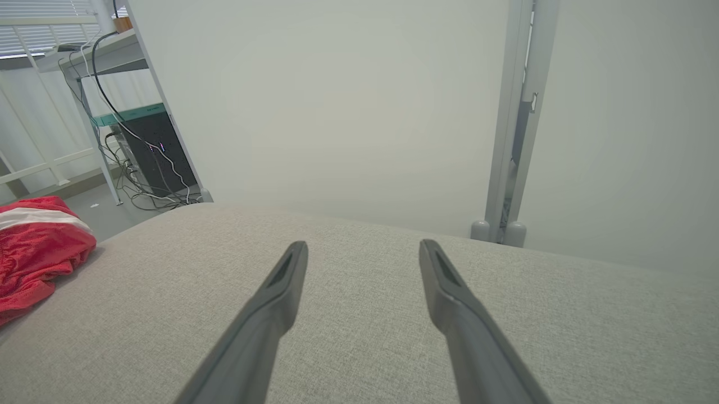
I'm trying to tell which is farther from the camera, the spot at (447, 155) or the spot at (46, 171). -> the spot at (46, 171)
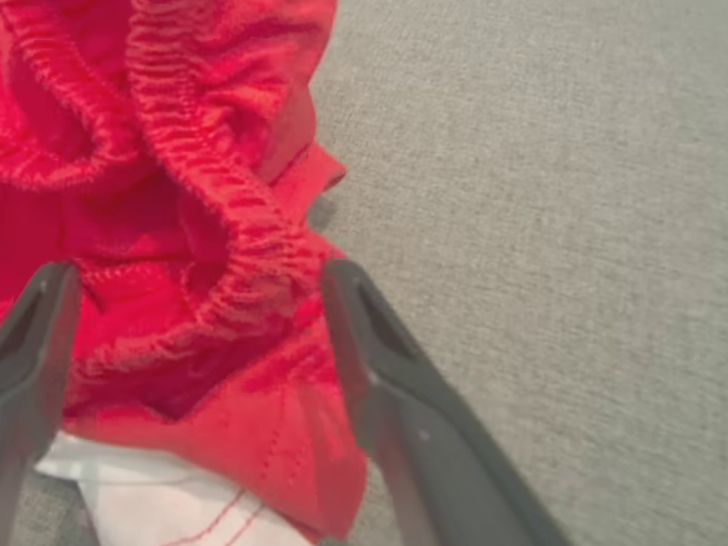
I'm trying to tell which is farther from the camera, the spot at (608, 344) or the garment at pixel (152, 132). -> the spot at (608, 344)
